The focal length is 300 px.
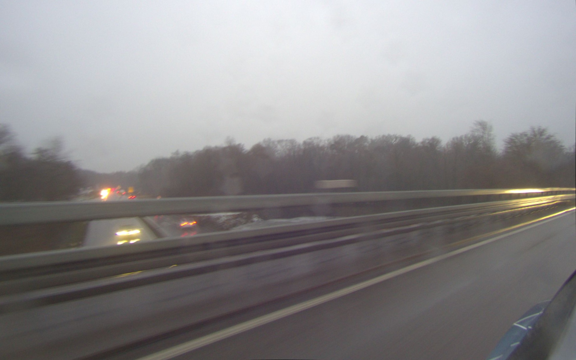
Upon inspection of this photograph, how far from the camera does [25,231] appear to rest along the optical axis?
2745 mm

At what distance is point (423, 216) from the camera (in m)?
6.85

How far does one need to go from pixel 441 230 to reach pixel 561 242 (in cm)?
261

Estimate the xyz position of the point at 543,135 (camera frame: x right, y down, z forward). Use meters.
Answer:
(27.97, -4.29, 32.11)

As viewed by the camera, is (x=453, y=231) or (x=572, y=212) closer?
(x=453, y=231)

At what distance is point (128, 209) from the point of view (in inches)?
128

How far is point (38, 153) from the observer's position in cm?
4210

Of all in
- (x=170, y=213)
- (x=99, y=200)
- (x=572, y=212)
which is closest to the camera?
(x=99, y=200)

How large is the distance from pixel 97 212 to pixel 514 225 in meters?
11.9

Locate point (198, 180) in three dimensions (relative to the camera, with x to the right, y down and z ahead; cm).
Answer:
(-108, 5, 372)

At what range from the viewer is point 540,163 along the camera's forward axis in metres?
32.1

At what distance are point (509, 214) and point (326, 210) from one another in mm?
10738

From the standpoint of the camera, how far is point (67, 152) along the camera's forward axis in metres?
43.9

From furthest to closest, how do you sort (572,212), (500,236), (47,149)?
(47,149)
(572,212)
(500,236)

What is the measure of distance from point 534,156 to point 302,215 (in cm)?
3534

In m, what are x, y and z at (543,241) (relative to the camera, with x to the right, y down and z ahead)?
(6.59, 1.58, 7.58)

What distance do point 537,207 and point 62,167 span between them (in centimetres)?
5118

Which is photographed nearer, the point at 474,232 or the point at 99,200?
the point at 99,200

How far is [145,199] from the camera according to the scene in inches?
133

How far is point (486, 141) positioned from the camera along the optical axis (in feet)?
93.5

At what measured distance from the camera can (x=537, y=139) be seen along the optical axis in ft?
106

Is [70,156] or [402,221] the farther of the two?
[70,156]

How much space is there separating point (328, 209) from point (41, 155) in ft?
167
